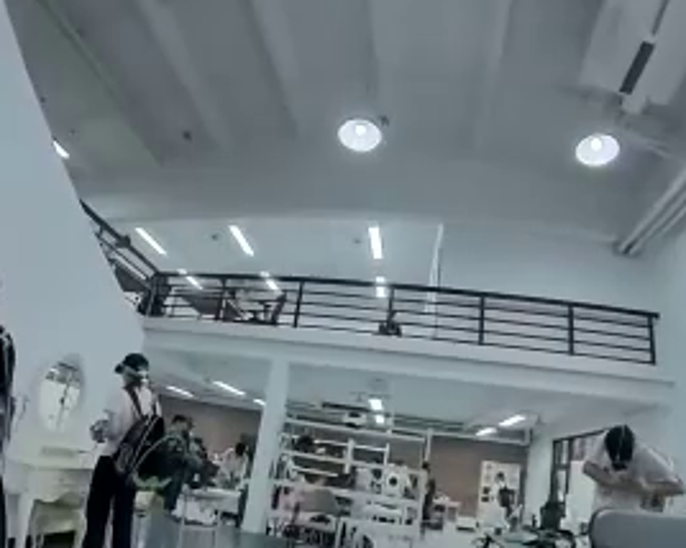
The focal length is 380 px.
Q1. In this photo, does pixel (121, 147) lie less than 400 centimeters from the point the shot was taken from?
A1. No

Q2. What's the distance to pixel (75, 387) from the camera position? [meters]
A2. About 2.717 meters

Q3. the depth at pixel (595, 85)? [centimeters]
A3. About 386.6 centimeters

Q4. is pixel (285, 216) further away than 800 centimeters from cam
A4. No

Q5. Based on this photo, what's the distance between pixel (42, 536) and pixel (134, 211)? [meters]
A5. About 6.245 meters

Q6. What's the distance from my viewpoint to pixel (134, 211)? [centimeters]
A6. About 703.1 centimeters

